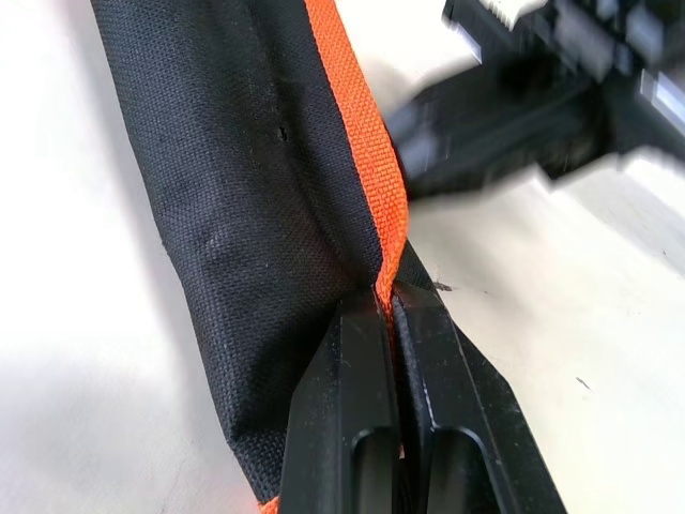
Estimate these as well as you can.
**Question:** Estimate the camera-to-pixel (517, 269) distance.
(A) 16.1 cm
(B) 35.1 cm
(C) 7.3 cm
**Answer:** A

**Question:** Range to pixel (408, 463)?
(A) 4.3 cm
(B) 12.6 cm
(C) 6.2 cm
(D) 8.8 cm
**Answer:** C

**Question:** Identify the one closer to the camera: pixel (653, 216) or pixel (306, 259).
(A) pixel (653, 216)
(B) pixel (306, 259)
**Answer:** B

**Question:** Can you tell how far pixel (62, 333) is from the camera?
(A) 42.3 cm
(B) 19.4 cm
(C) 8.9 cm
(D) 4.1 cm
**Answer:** C

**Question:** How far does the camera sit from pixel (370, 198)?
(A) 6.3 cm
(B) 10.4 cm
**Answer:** B

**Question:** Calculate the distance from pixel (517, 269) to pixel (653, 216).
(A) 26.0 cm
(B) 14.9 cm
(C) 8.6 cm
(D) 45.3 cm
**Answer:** B

